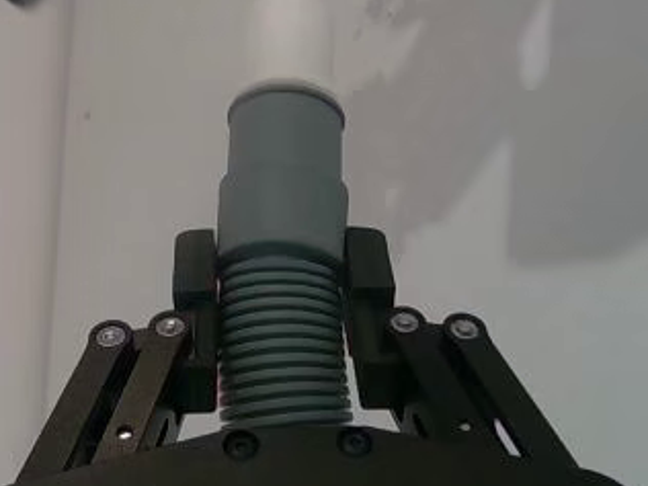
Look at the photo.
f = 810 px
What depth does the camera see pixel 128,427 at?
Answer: approx. 12.7 cm
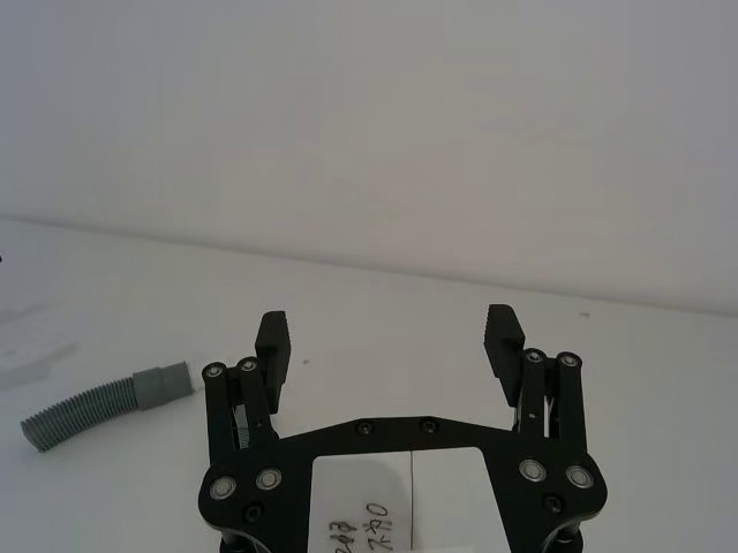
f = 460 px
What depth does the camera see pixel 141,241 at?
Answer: approx. 52.3 cm
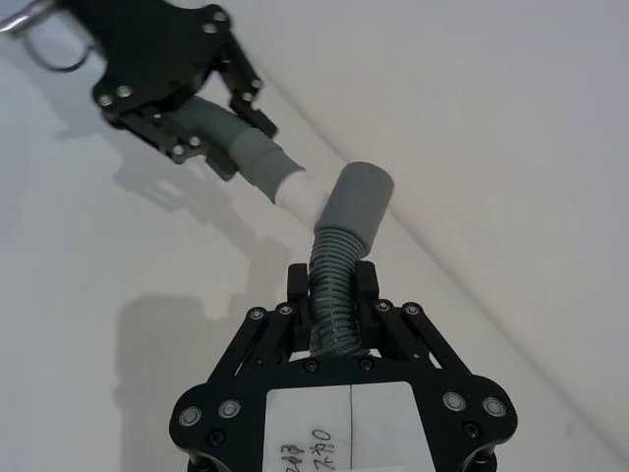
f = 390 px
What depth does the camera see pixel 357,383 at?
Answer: approx. 10.9 cm
